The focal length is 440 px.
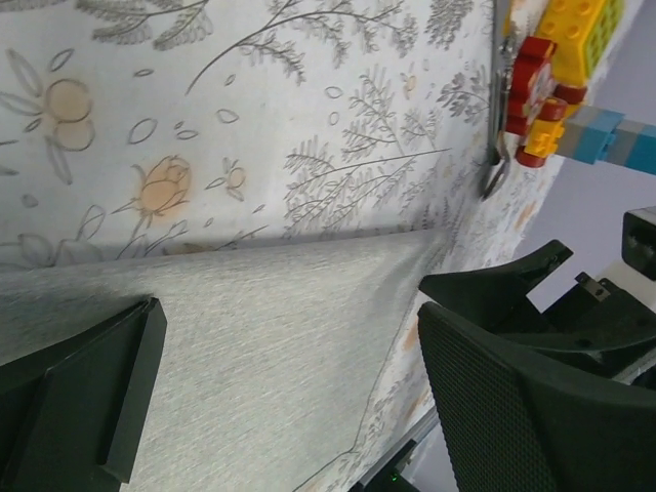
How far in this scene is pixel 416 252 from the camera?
1.115 ft

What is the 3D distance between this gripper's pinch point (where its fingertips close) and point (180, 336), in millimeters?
49

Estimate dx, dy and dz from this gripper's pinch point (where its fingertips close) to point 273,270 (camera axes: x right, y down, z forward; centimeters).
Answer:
(-1.1, -1.0, 4.9)

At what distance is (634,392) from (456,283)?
0.984 feet

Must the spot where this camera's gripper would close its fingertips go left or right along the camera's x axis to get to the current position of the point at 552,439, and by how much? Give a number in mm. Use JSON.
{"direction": "right", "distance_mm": 50}

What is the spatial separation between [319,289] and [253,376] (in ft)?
0.189

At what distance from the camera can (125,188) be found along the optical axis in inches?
4.81

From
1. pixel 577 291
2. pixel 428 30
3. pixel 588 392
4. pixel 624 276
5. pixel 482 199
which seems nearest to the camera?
pixel 588 392

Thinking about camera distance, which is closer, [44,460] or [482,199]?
[44,460]

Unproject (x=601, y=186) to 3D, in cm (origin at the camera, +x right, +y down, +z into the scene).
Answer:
(42.3, -9.3, 71.5)

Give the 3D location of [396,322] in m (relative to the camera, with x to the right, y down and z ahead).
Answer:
(0.057, 0.065, 0.379)

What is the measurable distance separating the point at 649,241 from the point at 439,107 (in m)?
0.173

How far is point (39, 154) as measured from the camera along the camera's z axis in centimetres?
10.0

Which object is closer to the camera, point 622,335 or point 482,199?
point 622,335

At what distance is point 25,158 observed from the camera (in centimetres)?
9.8

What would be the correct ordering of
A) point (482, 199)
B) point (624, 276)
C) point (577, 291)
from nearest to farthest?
point (624, 276) → point (577, 291) → point (482, 199)

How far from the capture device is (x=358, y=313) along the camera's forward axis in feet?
0.991

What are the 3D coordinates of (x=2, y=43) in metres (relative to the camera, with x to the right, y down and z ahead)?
(-0.067, -0.042, 0.085)

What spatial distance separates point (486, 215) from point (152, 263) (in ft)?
1.297

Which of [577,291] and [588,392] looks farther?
[577,291]

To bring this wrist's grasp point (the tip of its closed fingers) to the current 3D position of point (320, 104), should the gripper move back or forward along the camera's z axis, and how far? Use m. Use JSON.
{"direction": "forward", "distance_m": 0.028}

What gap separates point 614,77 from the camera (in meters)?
0.690

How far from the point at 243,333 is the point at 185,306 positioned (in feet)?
0.151

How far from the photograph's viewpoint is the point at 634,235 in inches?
12.72

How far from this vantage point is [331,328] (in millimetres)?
278

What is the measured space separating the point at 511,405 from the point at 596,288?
29.6 centimetres

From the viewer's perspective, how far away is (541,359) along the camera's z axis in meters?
0.095
